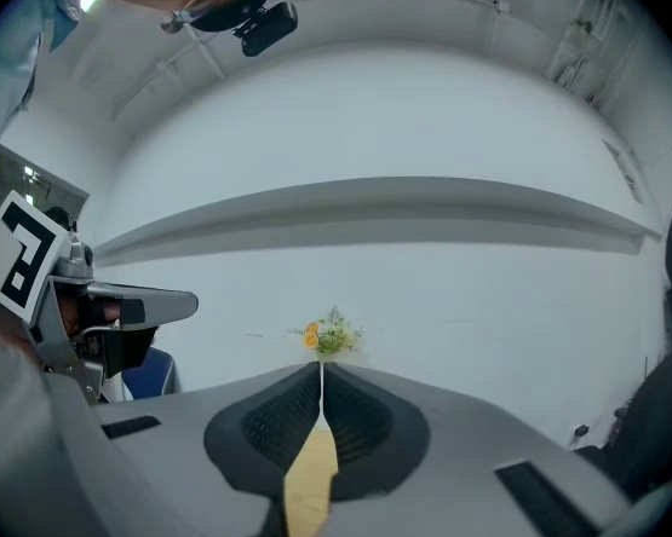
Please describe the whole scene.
A fisheye view looks past a grey gripper with dark textured pads toward a bunch of yellow-orange and white flowers with greenery. Another grey gripper-like device with a black-and-white square marker is on the left, with a blue chair behind it. The room has plain white walls, a long ledge across the back, and pipes or beams near the ceiling.
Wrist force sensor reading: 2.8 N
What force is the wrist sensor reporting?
The wrist force sensor is reporting 2.8 N.
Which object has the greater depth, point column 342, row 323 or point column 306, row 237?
Point column 306, row 237.
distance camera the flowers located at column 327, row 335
0.473 meters.
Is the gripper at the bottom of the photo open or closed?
Closed, or very nearly closed
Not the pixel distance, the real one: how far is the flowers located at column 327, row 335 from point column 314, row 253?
0.325 meters.
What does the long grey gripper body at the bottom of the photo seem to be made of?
Probably hard plastic
